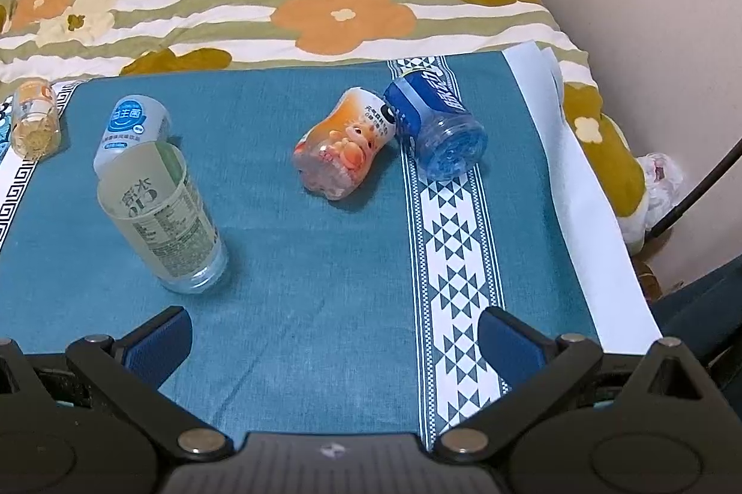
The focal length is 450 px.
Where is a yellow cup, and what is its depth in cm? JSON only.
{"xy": [35, 119], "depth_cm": 38.7}
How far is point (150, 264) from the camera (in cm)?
29.1
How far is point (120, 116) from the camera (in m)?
0.36
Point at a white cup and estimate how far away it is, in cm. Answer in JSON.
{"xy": [130, 130], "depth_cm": 35.5}
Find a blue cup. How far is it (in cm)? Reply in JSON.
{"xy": [439, 122], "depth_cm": 34.8}
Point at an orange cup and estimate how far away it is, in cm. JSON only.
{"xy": [346, 145], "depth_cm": 34.2}
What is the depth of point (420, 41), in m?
0.78
